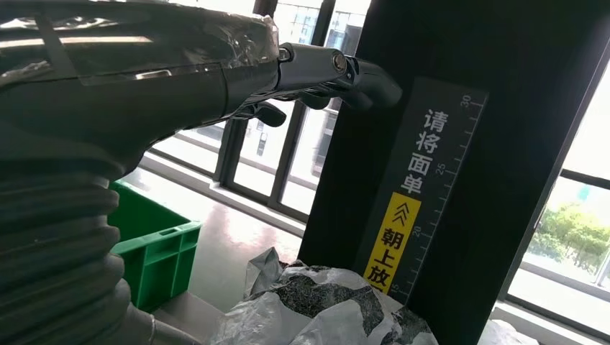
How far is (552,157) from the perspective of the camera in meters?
0.20

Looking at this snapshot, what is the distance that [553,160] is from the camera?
20.1 centimetres

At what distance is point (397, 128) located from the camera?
0.782 ft

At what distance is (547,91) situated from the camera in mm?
197

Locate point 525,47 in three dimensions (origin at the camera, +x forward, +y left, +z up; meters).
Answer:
(0.199, -0.142, 0.082)

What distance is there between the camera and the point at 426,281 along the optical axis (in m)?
0.24

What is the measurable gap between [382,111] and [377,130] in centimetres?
1.5

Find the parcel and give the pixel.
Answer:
(317, 310)

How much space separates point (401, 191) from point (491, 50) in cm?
11.5

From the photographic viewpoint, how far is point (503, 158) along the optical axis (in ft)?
0.69

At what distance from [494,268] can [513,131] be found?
98 mm

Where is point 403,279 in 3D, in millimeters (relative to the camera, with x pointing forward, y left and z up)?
(250, -79, -85)

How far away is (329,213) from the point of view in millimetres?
271

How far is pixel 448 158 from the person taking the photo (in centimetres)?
22.6

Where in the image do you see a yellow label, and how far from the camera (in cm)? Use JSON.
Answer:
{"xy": [392, 241], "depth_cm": 25.0}

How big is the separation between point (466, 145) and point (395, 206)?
69mm
